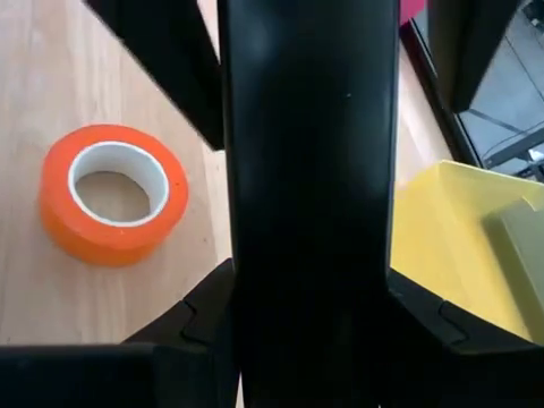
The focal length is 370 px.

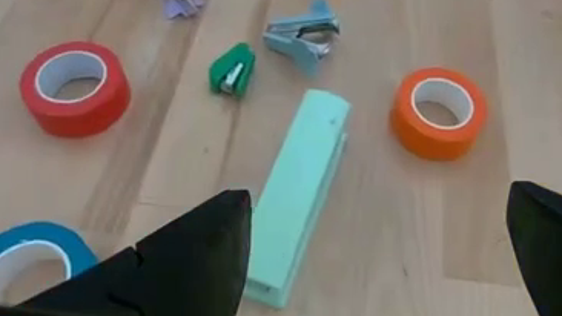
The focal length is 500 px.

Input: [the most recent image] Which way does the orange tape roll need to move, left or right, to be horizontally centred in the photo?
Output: left
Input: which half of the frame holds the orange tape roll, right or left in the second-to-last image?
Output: left
